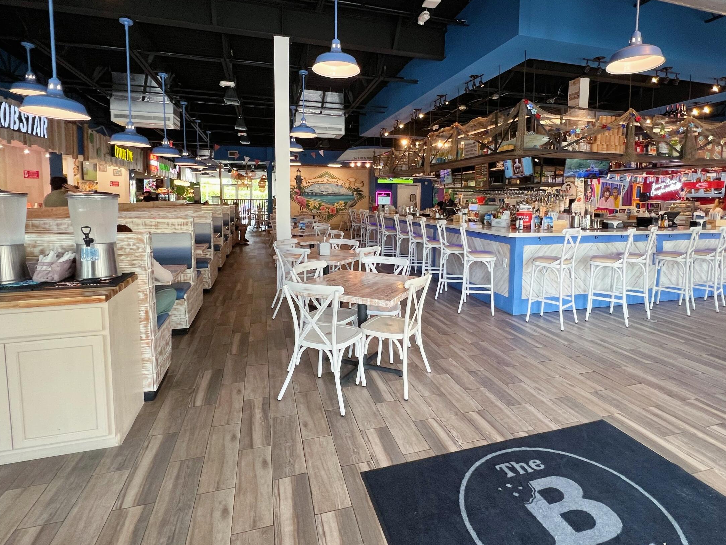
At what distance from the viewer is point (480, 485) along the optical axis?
2.17 m

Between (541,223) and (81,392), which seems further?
(541,223)

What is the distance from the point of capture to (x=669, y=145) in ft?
22.8

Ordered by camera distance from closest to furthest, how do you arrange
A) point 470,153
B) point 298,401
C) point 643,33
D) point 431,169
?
point 298,401 → point 643,33 → point 470,153 → point 431,169

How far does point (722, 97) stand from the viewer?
22.9ft

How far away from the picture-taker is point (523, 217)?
5442mm

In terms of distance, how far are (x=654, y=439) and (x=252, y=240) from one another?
13.7m

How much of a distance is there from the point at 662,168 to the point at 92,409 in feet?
45.9

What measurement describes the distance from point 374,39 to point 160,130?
1136cm

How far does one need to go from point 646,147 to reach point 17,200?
918 centimetres

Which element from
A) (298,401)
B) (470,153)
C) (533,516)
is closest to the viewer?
(533,516)

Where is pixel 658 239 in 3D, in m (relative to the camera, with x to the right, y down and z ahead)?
(4.75, -0.54, 5.68)

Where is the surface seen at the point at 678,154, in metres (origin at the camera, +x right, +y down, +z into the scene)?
(6.43, -2.39, 7.00)

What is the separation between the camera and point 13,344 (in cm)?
234

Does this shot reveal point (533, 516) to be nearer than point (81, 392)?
Yes

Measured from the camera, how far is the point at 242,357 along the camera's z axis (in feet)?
13.3

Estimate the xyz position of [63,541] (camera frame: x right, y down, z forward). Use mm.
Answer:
(-1322, 1185, 1980)

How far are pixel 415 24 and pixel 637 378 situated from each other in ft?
19.0

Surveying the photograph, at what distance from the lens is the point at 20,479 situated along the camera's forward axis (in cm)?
240

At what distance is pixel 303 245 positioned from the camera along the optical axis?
5826 millimetres

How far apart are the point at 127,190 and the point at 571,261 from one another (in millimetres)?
14670

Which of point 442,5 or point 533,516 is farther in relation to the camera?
point 442,5

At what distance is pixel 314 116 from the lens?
10723 mm
